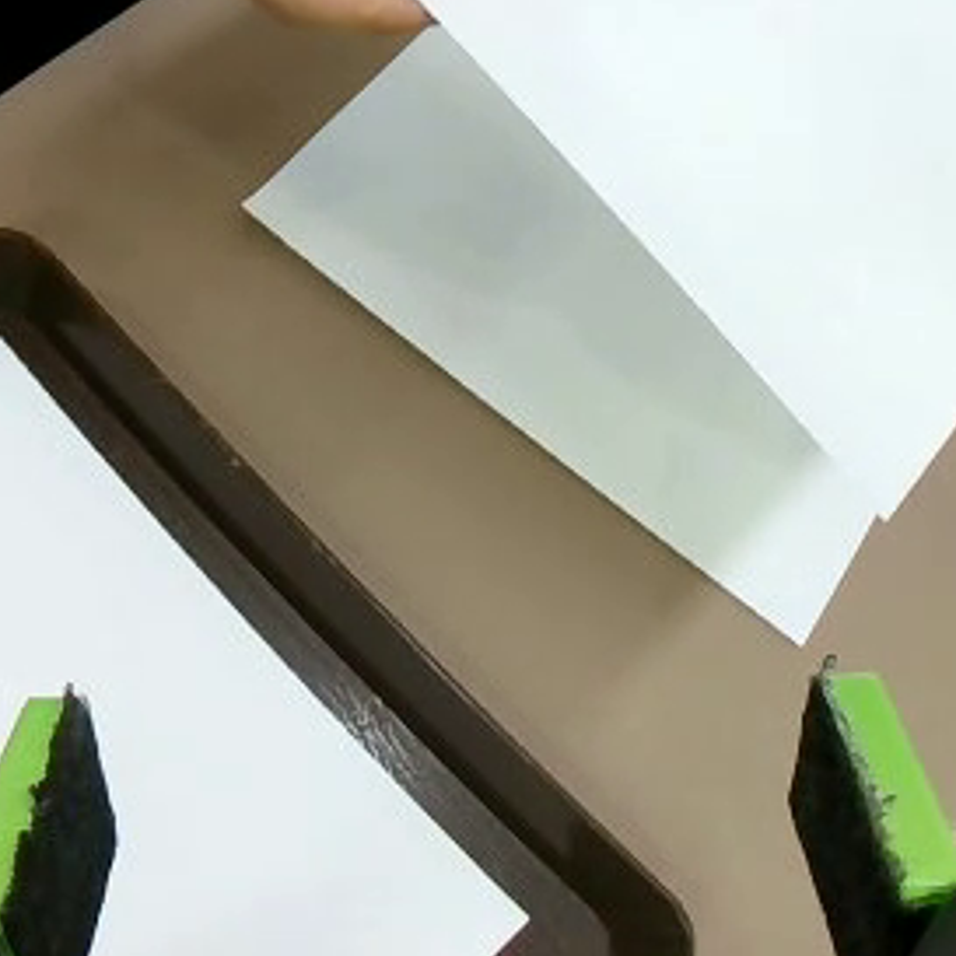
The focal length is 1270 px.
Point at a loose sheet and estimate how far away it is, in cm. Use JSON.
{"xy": [527, 264], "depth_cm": 54.4}
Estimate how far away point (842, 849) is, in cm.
12.3
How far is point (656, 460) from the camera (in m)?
0.52
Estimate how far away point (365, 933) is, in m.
0.41
